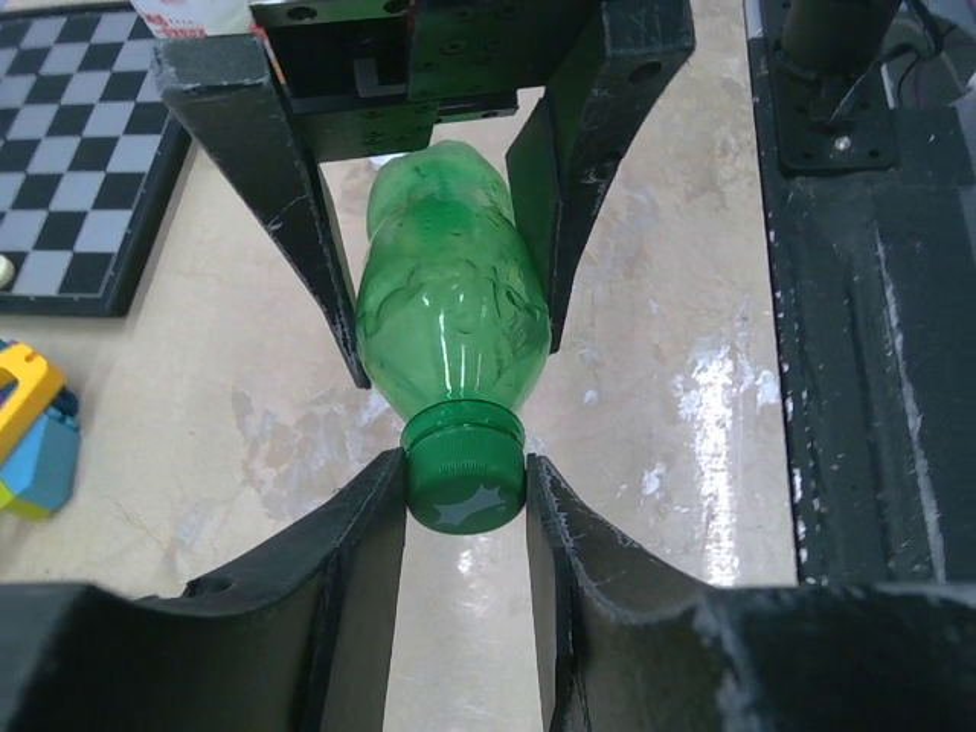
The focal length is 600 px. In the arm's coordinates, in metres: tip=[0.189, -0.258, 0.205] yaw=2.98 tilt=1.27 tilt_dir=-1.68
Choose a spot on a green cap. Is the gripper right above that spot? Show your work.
Green cap: pixel (465, 461)
Going straight down, the gripper lands at: (464, 468)
Gap right in the image ~ 0.002 m
Gap up in the image ~ -0.002 m
Image right, in the arm's axes = (cos(yaw), sin(yaw)) = (cos(2.98), sin(2.98)) = (-0.987, 0.161)
Image up, in the arm's axes = (-sin(yaw), cos(yaw)) = (-0.161, -0.987)
Move = gap right * image right + gap up * image up = 0.002 * (-0.987, 0.161) + (-0.002) * (-0.161, -0.987) = (-0.002, 0.002) m
Goal = tip + move = (0.189, -0.258) + (-0.002, 0.002) = (0.187, -0.256) m
Distance to move = sqrt((-0.002)**2 + 0.002**2) = 0.003 m
Lined up (within 0.02 m)? 0.003 < 0.02, so yes
